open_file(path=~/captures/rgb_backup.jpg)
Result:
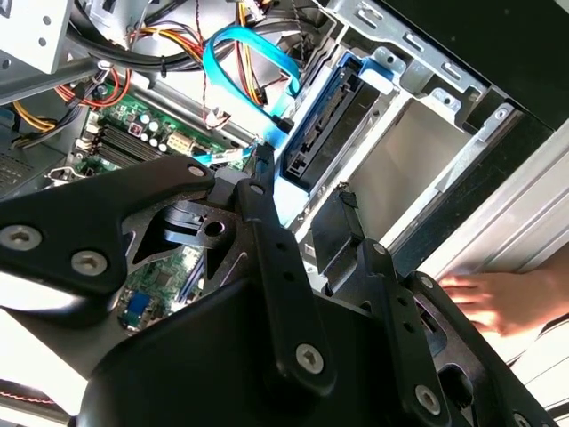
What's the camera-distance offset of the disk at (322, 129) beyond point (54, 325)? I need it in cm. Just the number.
12.5

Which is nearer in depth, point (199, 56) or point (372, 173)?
point (199, 56)

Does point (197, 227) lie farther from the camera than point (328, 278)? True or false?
false

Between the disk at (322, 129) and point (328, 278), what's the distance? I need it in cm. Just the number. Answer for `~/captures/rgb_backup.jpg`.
8.9

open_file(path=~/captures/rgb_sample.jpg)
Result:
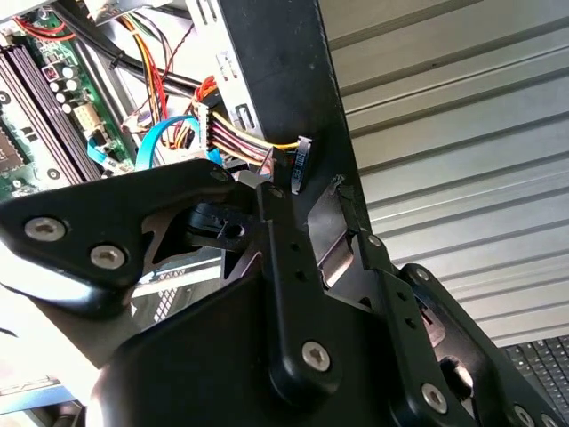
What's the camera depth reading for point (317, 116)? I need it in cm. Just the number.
15.0

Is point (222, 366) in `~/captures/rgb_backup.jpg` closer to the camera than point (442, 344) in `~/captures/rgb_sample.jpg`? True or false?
true

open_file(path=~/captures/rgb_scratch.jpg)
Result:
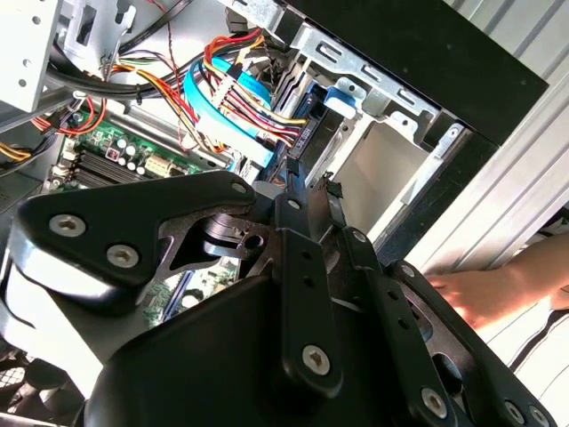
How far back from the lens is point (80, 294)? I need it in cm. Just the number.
6.6

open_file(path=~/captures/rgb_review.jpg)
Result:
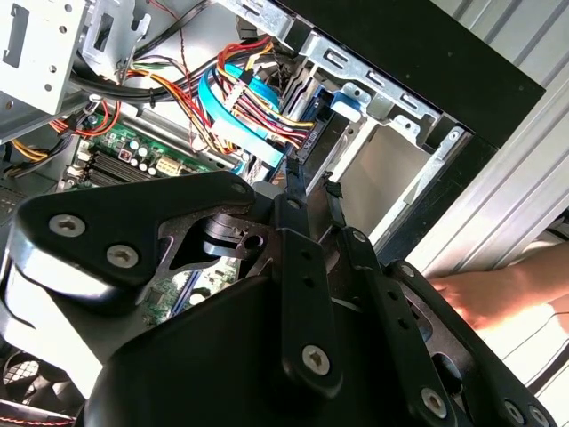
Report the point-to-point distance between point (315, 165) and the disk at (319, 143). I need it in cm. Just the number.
1.4

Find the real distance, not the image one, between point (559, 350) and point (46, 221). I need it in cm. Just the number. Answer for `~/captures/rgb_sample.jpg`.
74.1

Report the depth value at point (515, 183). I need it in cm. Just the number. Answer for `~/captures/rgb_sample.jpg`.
34.8

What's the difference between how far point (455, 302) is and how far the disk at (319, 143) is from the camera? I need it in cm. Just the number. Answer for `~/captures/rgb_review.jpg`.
21.8

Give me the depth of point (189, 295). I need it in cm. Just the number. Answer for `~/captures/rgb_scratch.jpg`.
42.4

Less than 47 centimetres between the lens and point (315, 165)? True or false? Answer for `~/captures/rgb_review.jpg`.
true

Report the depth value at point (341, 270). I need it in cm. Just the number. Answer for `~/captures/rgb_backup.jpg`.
12.7

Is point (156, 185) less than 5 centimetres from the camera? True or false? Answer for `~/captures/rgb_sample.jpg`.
false

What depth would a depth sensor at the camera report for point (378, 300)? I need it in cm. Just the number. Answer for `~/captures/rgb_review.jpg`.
9.0

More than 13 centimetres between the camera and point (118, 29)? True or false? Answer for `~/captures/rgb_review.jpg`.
true

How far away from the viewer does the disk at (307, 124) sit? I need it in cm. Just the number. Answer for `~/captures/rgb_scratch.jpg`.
19.3

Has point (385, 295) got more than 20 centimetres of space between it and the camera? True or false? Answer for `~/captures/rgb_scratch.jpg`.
false

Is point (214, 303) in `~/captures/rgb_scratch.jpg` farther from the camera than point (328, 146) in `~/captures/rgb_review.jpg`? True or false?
false

